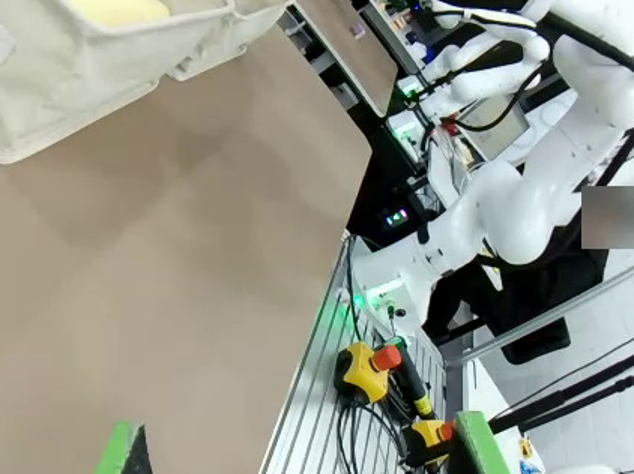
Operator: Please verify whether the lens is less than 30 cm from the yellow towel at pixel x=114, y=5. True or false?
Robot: False
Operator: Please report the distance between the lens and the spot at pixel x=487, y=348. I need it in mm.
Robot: About 1357 mm
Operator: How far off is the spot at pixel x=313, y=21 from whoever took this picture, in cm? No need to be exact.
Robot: About 189 cm
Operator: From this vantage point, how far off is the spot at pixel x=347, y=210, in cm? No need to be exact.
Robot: About 88 cm
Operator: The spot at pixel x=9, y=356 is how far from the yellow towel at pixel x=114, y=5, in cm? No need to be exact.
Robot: About 33 cm
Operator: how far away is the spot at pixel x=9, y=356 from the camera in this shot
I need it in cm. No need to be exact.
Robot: About 29 cm
